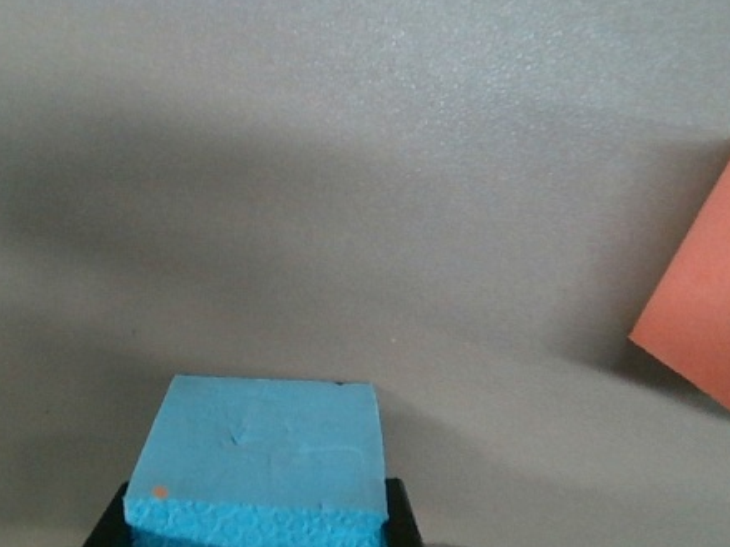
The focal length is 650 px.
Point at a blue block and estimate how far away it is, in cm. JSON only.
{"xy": [255, 504], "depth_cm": 13.3}
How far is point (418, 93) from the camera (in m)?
0.17
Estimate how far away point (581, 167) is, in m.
0.17
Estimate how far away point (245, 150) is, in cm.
16.9
